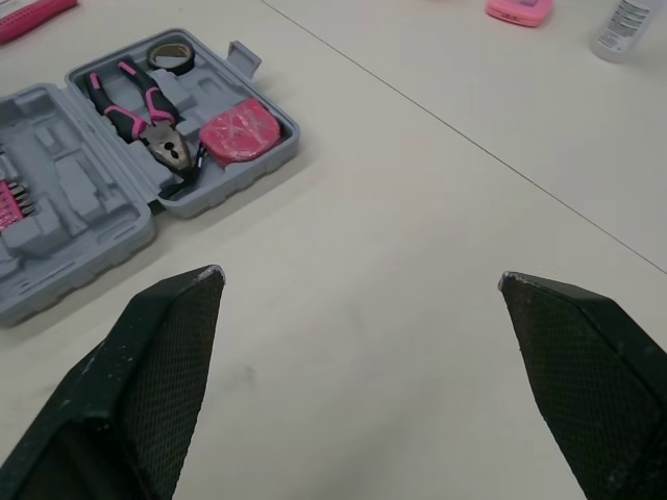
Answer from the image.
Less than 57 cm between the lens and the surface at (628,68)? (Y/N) Y.
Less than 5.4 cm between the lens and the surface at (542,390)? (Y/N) N.
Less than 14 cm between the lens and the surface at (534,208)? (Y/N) N.
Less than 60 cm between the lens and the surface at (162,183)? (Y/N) Y.
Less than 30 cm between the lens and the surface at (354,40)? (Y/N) N.
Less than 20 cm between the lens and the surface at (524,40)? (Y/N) N.
